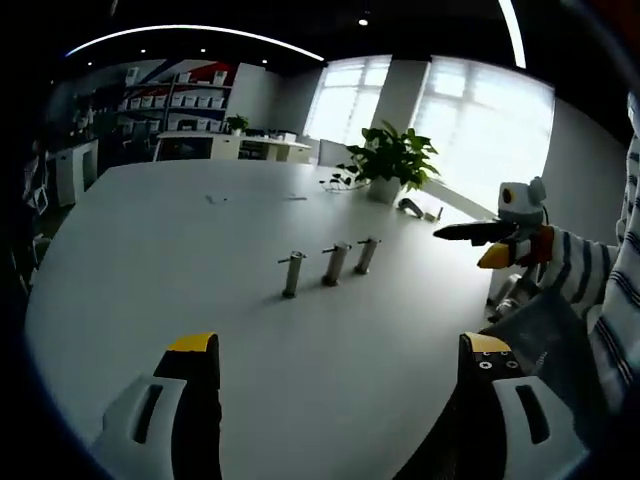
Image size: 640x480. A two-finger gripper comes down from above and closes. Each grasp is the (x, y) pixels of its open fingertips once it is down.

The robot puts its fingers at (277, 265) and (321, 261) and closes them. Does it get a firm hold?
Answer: No

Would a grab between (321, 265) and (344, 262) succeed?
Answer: No

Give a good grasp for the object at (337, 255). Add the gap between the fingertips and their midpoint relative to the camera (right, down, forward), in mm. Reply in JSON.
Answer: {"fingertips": [[326, 256], [342, 272]], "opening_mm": 40, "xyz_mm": [0, 28, 302]}

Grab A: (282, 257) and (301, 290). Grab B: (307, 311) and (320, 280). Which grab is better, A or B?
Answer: A

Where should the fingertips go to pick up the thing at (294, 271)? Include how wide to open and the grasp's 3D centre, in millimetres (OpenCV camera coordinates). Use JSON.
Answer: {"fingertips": [[269, 267], [312, 279]], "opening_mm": 56, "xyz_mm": [-54, 37, 256]}

